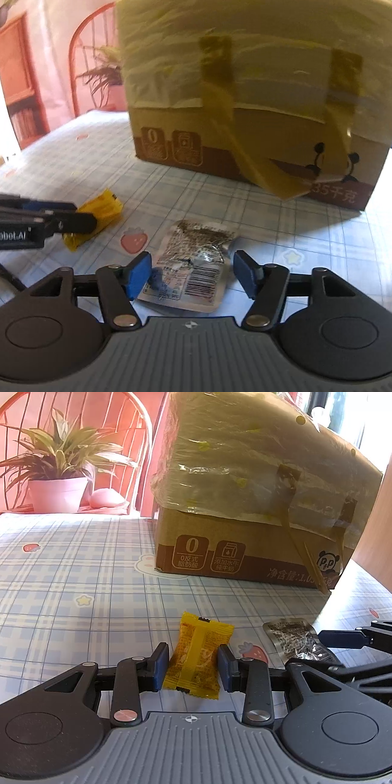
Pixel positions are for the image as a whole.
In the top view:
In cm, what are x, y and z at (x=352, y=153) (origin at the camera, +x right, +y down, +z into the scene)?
(14.1, -3.9, 16.5)

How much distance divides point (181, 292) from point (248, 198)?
0.122 m

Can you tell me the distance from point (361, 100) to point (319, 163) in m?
0.073

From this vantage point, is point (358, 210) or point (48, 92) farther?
point (48, 92)

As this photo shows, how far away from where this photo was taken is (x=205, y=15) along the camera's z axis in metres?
0.145

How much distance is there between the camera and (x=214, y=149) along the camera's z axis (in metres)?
0.231

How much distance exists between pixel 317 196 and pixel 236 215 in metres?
0.090

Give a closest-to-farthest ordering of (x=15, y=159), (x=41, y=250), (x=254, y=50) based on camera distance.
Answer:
1. (x=254, y=50)
2. (x=41, y=250)
3. (x=15, y=159)

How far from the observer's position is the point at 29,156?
35.4 cm

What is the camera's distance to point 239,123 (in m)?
0.198

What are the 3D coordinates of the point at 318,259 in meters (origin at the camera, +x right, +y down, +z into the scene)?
(0.100, 0.051, 0.160)

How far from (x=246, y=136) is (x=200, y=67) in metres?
0.077

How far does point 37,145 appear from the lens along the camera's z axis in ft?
1.283

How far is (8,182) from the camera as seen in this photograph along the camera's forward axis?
0.923 ft

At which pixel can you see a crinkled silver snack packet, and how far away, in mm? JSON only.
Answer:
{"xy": [193, 262], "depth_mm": 155}

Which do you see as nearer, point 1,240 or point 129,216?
point 1,240

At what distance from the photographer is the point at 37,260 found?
16.7 centimetres

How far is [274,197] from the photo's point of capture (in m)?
0.223
